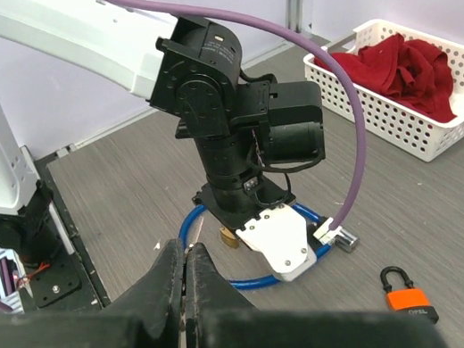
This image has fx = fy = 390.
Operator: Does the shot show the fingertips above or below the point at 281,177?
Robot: Below.
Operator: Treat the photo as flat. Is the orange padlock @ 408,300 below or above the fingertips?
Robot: Below.
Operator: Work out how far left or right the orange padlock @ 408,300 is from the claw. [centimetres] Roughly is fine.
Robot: Right by 26 centimetres.
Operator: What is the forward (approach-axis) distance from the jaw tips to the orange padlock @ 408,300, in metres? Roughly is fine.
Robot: About 0.12 metres.
